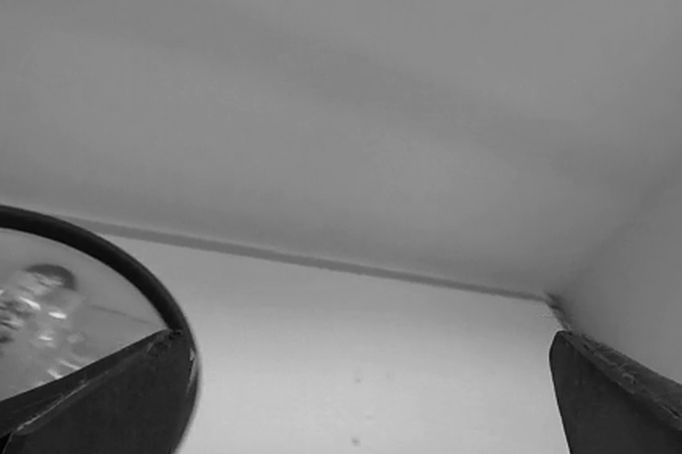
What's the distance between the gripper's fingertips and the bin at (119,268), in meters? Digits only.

0.258

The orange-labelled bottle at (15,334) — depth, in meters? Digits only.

0.251

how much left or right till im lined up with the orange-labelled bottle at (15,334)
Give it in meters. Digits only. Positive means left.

0.148

